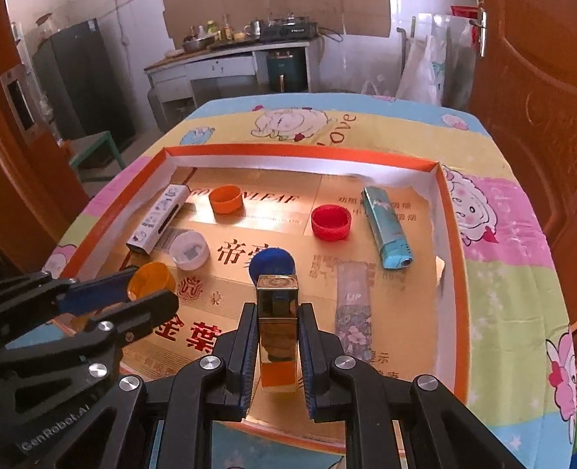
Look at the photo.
Operator: How do the spot at (236, 154) and the upright gold box at pixel (277, 330) compare, which is closer to the camera?
A) the upright gold box at pixel (277, 330)
B) the spot at (236, 154)
Robot: A
Operator: What's the spatial distance between the upright gold box at pixel (277, 330) and the spot at (227, 302)?
A) 42 mm
B) 73 mm
C) 127 mm
D) 25 mm
Robot: B
Operator: How far from the camera would you say the spot at (392, 264) is?
A) 167 mm
B) 113 mm
Robot: A
Operator: How far away from the viewer does the spot at (378, 177) sit?
A) 118 mm
B) 963 mm
C) 237 mm
D) 478 mm
Robot: C
Operator: From this vantage point, how far off is the spot at (438, 183)?
A) 94 mm
B) 204 mm
Robot: B
Operator: Is it more than 200 mm from the camera to the spot at (379, 362)?
A) No
B) Yes
Robot: A
Operator: Compute the depth of the spot at (227, 302) in camera coordinates.
A) 105 mm
B) 174 mm
C) 63 mm
Robot: B
Operator: Estimate how far from the lens the spot at (345, 242) is.
A) 301 mm
B) 195 mm
Robot: B
